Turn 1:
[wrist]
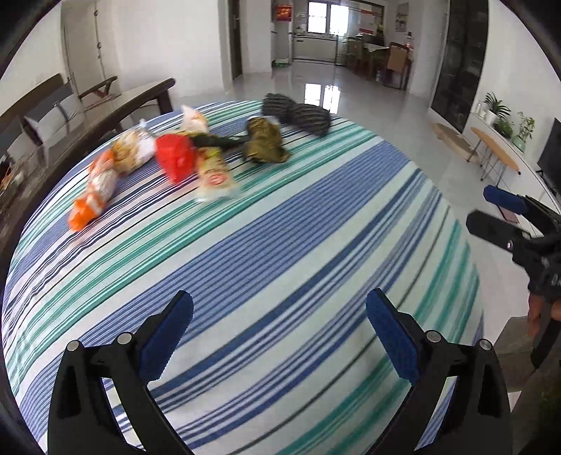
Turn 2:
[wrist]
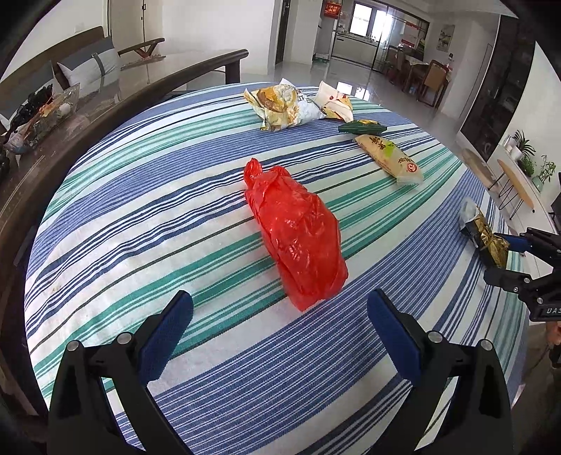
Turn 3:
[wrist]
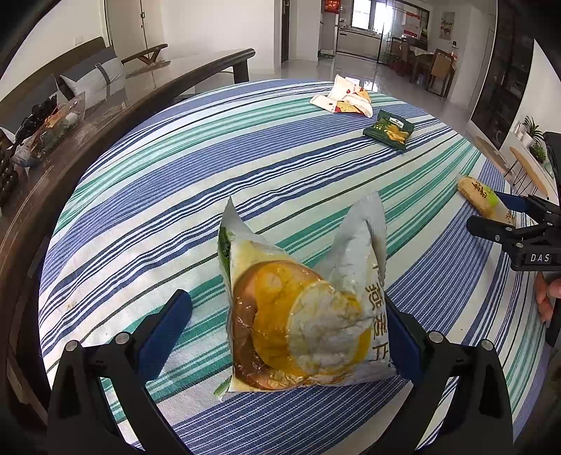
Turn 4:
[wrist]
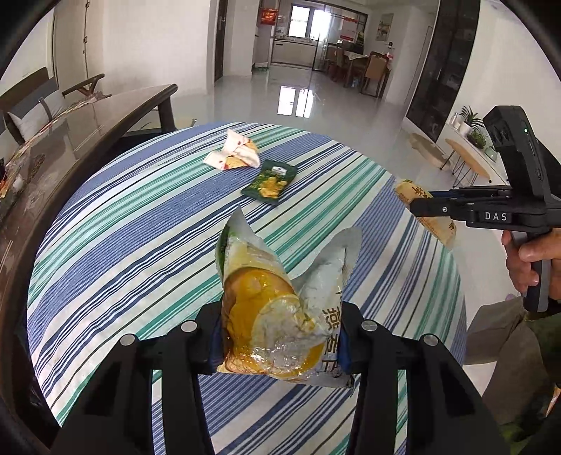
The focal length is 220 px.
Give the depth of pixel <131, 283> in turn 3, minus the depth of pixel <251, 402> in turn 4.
-0.9 inches
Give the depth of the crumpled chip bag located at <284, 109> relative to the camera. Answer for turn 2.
8.8 inches
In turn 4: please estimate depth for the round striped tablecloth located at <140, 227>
9.2 inches
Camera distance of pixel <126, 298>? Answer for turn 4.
6.9 inches
